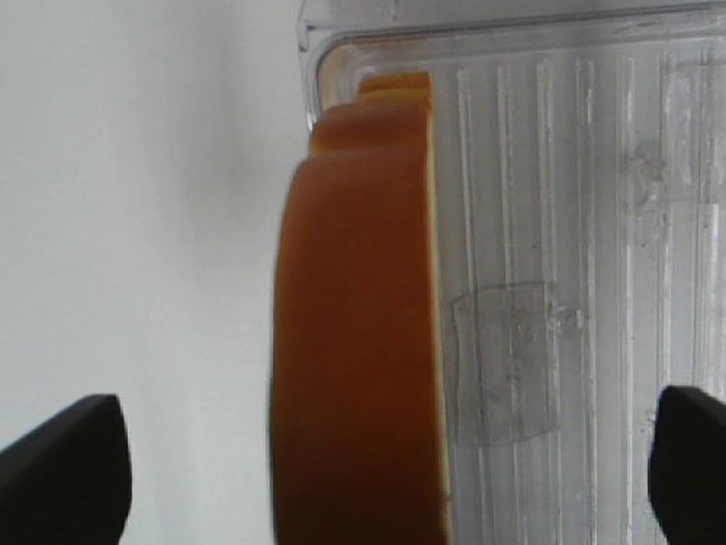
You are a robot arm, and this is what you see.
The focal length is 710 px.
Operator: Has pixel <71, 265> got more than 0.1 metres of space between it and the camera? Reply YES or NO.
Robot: YES
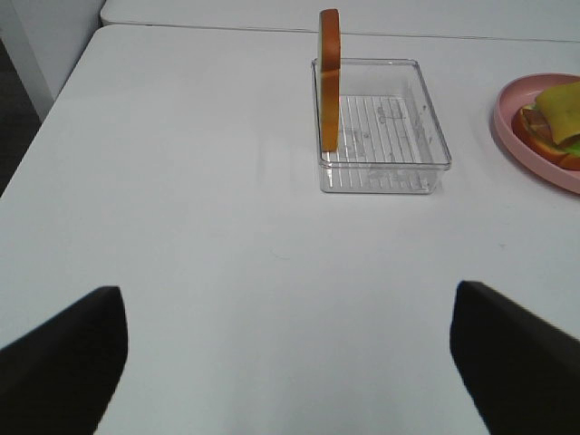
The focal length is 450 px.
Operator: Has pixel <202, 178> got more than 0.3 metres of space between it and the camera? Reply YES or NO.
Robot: YES
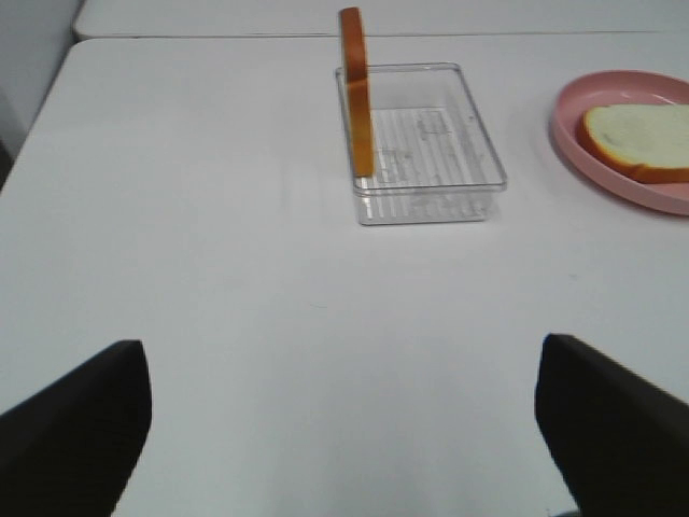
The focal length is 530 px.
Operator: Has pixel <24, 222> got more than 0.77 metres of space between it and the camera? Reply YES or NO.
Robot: NO
